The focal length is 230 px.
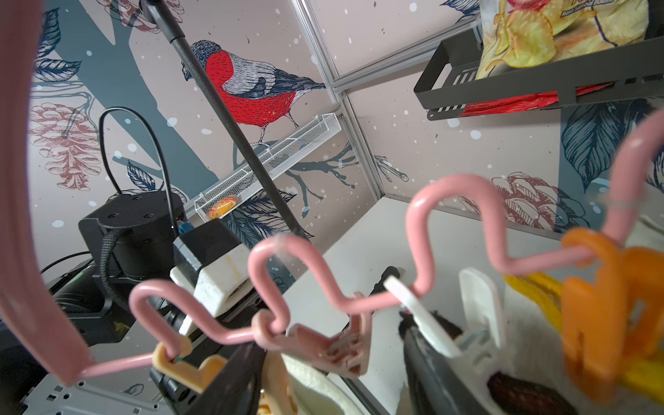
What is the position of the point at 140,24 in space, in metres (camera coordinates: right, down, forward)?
(-0.432, -0.378, 0.521)

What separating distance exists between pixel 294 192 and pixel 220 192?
23.8 centimetres

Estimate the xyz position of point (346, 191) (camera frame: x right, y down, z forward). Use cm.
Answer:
(5.1, -5.1, 89.9)

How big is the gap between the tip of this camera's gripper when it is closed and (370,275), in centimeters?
57.2

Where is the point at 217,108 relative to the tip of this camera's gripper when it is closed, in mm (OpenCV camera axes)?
(-152, -169, 208)

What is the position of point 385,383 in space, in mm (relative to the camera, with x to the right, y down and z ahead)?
(97, 310, 435)

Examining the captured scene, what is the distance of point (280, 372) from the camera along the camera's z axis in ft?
0.327

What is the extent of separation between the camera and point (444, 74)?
0.451 meters

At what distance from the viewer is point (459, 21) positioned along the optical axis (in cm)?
44.6

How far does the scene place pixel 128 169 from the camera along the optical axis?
556 millimetres

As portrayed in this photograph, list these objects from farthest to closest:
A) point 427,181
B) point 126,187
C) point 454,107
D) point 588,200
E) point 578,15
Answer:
1. point 427,181
2. point 126,187
3. point 588,200
4. point 454,107
5. point 578,15

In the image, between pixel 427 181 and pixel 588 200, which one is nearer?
pixel 588 200

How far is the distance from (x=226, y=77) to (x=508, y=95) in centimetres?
63.7

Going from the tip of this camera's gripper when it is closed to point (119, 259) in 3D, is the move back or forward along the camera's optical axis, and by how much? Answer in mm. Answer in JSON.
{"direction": "forward", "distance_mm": 98}

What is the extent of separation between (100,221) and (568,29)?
0.487 metres

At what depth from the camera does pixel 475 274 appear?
0.310 ft

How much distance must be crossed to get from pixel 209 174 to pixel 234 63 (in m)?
0.289

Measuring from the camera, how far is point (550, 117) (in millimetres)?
433

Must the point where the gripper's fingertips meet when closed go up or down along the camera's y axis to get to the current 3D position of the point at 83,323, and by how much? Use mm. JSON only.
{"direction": "down", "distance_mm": 48}

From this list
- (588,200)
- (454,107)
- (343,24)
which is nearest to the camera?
(454,107)

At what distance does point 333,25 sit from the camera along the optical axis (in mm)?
653

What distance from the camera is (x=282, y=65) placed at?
69.3 cm

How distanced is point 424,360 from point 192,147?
0.699 metres

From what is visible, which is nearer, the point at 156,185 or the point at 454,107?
the point at 454,107

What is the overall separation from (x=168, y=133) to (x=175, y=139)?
0.064ft

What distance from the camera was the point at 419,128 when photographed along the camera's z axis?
2.165 feet

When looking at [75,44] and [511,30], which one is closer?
[511,30]
